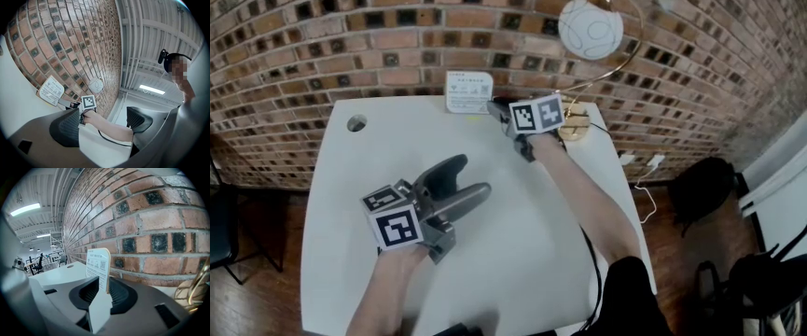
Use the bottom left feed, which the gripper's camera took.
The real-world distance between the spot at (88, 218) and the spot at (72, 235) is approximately forty-eight centimetres.
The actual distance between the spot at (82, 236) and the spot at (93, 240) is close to fourteen centimetres.
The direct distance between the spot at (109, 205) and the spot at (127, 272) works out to twenty-six centimetres.
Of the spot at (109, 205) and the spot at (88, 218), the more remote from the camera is the spot at (88, 218).
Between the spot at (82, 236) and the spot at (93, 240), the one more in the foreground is the spot at (93, 240).
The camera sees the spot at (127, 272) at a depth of sixteen centimetres.
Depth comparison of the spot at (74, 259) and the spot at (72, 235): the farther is the spot at (74, 259).
